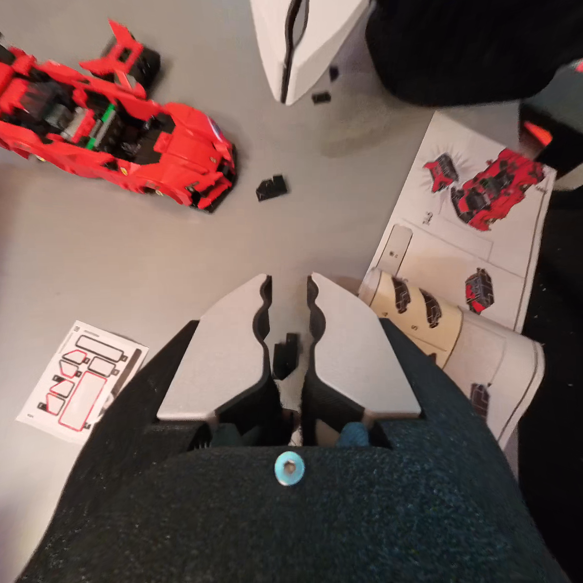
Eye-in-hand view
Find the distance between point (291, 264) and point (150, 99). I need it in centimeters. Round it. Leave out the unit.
19
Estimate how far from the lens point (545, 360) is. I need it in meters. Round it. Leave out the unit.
0.19
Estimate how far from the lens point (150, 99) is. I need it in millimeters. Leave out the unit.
214
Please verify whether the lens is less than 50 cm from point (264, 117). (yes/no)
Yes
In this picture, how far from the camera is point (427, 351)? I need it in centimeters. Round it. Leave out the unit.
17
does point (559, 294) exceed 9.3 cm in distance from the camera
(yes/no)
Yes
